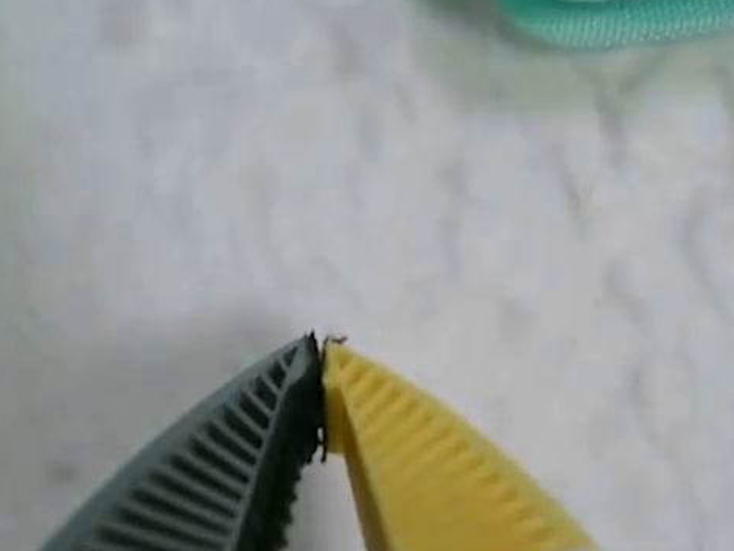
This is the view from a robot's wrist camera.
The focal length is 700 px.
Query: ok so point (206, 500) and point (215, 190), which one is further away from the camera in this shot
Result: Point (215, 190) is more distant.
Query: How far into the scene is point (624, 25), counting from the camera?
Result: 6.3 inches.
Query: How far does point (655, 329) lie from the point of view of this shot?
Result: Maybe 6.4 inches.
Query: Can you estimate how far point (243, 143) is from point (165, 198)?
Result: Roughly 0.9 inches.
Query: Between point (624, 25) and point (90, 312), how far is it?
Result: It's about 5.6 inches.
